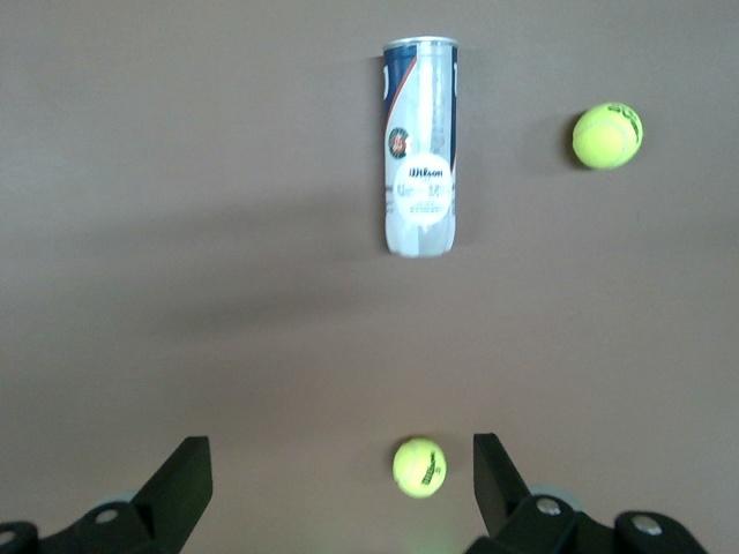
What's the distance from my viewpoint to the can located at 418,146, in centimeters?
I'd estimate 44.0 centimeters.

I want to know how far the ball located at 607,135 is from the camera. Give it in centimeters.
That's 45.2 centimeters.

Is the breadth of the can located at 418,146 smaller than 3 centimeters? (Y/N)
N

